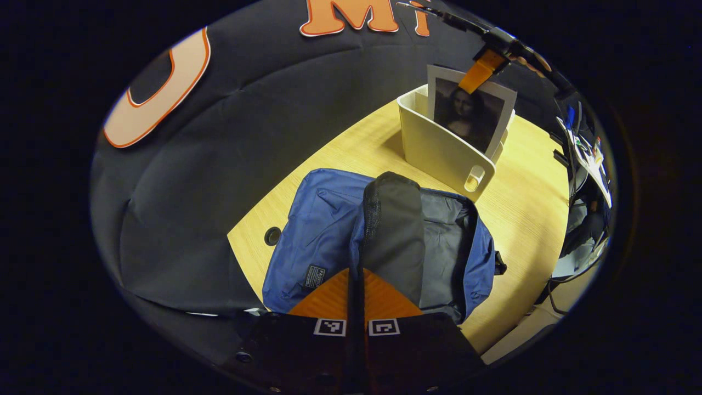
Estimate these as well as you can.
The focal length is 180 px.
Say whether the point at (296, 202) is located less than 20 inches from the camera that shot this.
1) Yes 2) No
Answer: 1)
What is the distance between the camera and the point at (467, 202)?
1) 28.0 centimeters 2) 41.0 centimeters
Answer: 1)
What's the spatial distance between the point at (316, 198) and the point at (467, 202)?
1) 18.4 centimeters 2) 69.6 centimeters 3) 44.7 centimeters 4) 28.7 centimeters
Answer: 4)
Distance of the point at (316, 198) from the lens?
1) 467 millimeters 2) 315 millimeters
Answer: 2)
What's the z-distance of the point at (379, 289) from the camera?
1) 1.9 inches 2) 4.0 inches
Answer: 2)
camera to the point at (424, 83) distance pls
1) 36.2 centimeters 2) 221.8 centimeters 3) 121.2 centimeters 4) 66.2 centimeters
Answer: 4)
